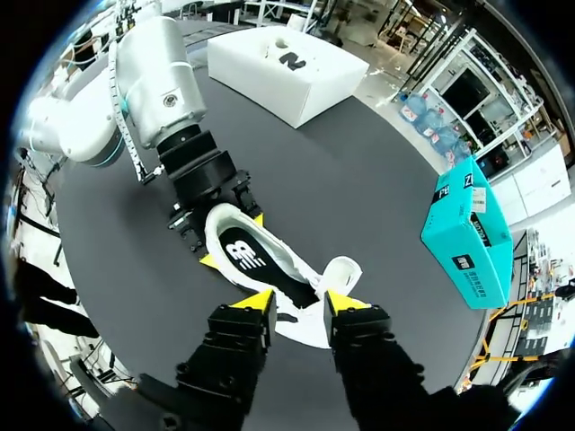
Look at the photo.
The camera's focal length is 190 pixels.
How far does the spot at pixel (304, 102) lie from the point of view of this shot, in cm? Close to 33.1 centimeters.
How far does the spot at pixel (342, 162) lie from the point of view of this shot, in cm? Close to 41.3 centimeters.
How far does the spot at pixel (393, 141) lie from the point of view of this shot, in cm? Close to 49.4 centimeters.
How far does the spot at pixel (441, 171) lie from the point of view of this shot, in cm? Close to 178.6 centimeters.
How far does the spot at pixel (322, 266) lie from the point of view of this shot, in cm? Close to 33.2 centimeters.
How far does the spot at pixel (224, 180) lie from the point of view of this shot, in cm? Close to 16.9 centimeters.
